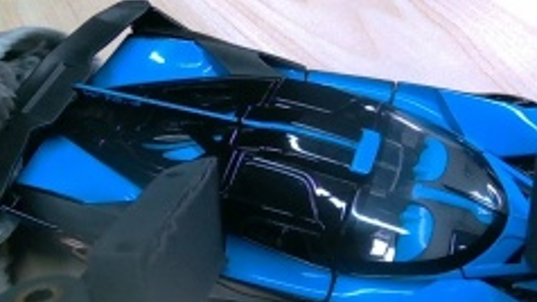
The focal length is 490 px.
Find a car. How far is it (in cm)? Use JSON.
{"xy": [375, 167], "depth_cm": 10.3}
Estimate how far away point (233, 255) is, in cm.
10.3
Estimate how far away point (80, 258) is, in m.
0.115
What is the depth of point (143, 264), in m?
0.061
